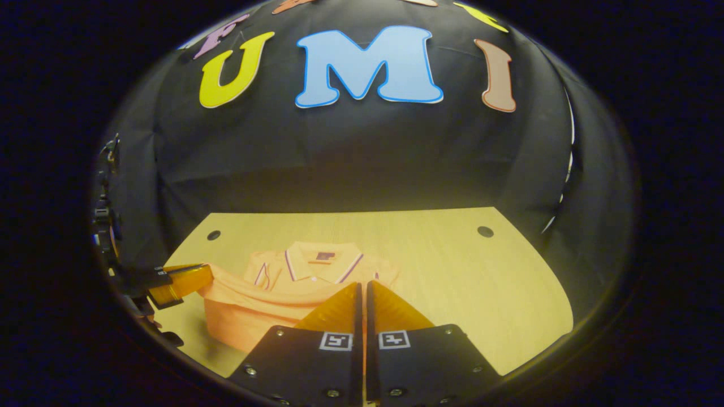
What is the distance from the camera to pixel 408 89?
32.2cm

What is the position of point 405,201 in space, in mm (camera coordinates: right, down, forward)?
(130, -25, 528)

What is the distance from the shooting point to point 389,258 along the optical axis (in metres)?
0.383

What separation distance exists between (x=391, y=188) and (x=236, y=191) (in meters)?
0.498

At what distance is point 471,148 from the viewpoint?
0.411 metres

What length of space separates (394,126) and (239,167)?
0.457 meters

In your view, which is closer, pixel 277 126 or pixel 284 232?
pixel 277 126

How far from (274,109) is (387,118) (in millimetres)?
287

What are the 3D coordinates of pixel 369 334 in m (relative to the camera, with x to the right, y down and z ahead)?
(0.004, 0.073, 0.072)

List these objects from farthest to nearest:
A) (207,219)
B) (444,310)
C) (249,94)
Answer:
(207,219) > (249,94) > (444,310)

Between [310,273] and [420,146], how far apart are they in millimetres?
424

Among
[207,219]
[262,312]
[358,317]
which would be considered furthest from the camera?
[207,219]

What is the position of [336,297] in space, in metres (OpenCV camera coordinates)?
(-0.018, 0.072, 0.114)

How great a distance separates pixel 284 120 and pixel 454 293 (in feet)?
1.908

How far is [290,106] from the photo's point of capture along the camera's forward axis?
35.2 centimetres

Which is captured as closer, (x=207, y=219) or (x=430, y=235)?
(x=430, y=235)

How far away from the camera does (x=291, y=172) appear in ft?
1.506

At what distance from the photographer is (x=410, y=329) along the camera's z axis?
0.242 feet

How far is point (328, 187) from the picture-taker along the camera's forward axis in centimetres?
49.4

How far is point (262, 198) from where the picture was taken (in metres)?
0.512

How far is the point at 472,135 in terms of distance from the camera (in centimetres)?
38.5

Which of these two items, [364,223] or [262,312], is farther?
[364,223]

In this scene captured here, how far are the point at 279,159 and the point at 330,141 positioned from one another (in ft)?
0.497
